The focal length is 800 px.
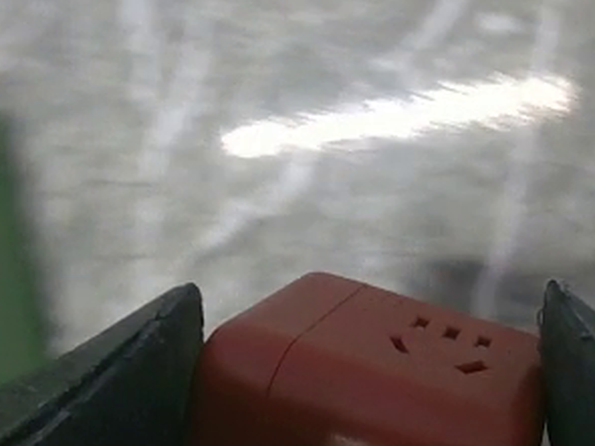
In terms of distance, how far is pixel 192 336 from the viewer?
0.143 metres

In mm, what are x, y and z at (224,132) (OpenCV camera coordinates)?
(-20, -25, 224)

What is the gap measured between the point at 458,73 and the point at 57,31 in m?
0.132

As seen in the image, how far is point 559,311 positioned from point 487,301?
64 millimetres

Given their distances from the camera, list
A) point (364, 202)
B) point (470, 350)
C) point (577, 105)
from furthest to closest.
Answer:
point (364, 202) → point (577, 105) → point (470, 350)

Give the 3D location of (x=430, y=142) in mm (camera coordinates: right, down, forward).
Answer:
(33, -20, 193)

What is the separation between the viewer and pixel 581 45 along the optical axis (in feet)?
0.561

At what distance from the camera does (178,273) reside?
0.239 meters

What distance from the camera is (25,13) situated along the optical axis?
259 millimetres

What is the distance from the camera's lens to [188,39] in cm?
22.7

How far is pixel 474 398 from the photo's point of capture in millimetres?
123

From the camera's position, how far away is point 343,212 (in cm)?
20.8

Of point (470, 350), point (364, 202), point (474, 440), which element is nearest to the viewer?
point (474, 440)

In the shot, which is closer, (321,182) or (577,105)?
(577,105)

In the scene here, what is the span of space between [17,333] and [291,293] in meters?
0.138

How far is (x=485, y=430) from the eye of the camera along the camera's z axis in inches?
4.67

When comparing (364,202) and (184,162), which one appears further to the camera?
(184,162)

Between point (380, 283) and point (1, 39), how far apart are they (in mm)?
151

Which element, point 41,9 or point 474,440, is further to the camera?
point 41,9

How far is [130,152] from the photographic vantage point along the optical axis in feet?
0.797

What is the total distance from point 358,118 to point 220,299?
2.67 inches

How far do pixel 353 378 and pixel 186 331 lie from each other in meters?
0.031

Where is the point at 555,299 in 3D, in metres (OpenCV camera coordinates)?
(0.044, 0.013, 0.132)
